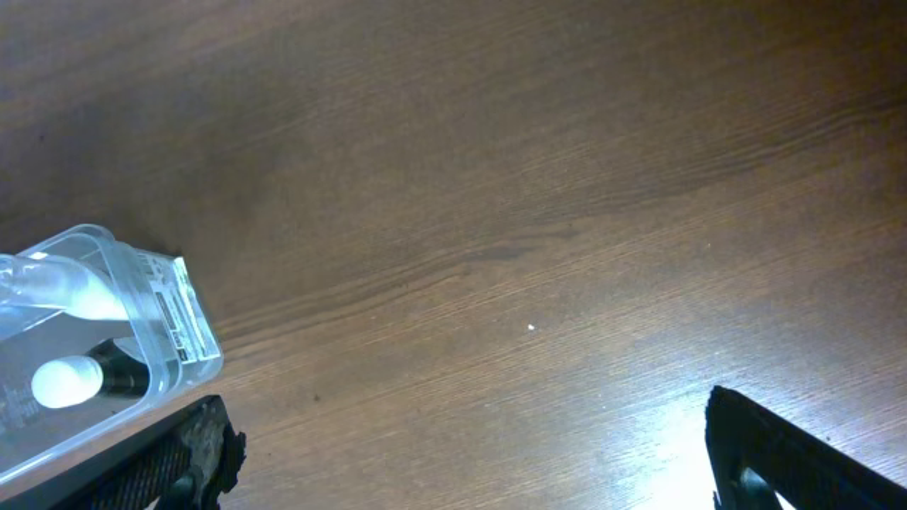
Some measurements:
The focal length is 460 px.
Measured against the claw, the white cap @ (67, 380) lies left.
With respect to the fingers, the container @ (165, 327) is located on the left.
The gripper's remaining advance to be level with the white cap @ (67, 380) is 15.0cm.
The axial distance from the jaws to the container @ (165, 327) is 20.4cm.
